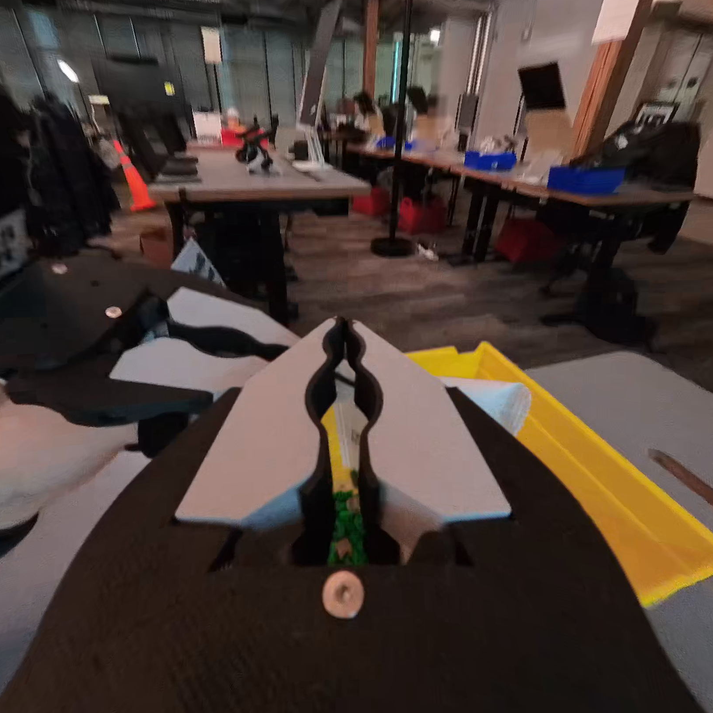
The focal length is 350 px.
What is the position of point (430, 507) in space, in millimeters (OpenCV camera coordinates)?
(13, 28, 66)

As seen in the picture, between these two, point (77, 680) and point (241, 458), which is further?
point (241, 458)

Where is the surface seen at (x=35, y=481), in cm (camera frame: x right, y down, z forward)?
(-15.7, 6.0, 17.1)

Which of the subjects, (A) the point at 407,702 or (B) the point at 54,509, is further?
(B) the point at 54,509

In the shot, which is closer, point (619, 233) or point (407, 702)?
point (407, 702)

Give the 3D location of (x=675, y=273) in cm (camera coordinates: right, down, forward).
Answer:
(257.9, -67.8, 290.4)

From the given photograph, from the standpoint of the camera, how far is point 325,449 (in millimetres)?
78

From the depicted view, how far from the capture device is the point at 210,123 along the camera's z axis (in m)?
3.302

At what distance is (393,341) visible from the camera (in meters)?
1.902

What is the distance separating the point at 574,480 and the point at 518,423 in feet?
0.540

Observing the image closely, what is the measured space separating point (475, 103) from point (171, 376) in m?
4.134

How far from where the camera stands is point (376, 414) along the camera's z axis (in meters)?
0.097

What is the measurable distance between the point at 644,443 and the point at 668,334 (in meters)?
2.260

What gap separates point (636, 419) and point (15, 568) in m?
0.597

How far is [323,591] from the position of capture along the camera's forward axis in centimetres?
5.2

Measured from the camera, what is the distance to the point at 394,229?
2.980 m

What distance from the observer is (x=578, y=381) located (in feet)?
1.543

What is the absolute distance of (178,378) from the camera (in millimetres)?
143

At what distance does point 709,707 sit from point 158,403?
13.55 inches

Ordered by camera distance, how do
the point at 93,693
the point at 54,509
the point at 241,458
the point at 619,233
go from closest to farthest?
the point at 93,693
the point at 241,458
the point at 54,509
the point at 619,233

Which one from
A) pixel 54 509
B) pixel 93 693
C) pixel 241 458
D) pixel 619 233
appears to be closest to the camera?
pixel 93 693

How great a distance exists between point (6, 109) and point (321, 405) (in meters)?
0.137

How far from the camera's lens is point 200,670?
0.044 meters
